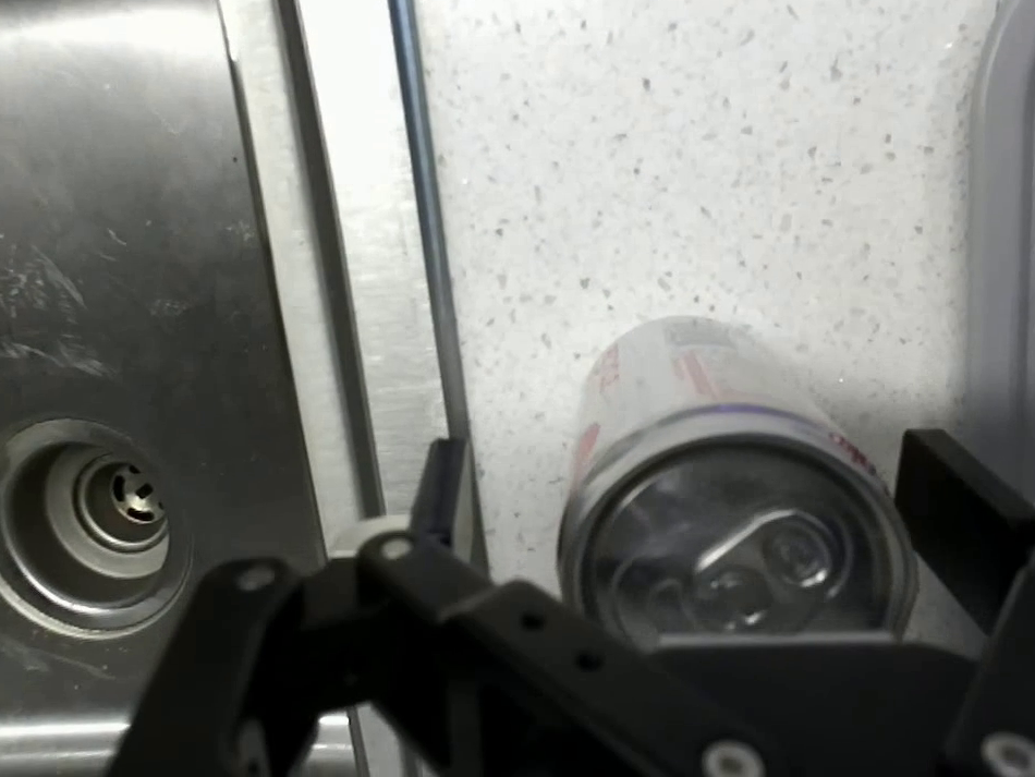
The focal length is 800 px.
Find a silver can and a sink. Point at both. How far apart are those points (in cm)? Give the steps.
Silver can: at (723, 483), depth ≈ 12.7 cm
Sink: at (136, 265), depth ≈ 34.7 cm
Offset across the image ≈ 21.3 cm
Depth offset = 34.7 − 12.7 = 22.0 cm
Distance = √(offset across the image² + depth offset²) = √(21.3² + 22.0²) = 30.6 cm
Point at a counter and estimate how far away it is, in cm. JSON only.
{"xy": [703, 187], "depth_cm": 21.6}
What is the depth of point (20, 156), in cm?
34.0
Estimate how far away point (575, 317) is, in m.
0.225
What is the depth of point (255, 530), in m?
0.368
